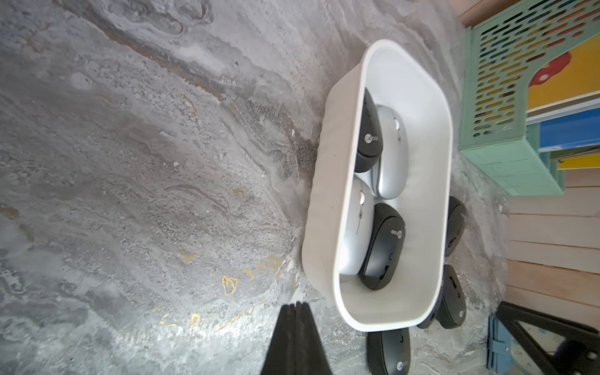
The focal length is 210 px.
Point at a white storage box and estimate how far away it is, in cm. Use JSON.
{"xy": [397, 306], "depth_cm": 21.9}
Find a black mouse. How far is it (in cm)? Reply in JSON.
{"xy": [388, 235], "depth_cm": 23.7}
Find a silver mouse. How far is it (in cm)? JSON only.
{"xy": [390, 169], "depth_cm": 25.1}
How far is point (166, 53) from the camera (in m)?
0.158
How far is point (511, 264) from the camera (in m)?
0.547
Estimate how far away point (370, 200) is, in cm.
23.7
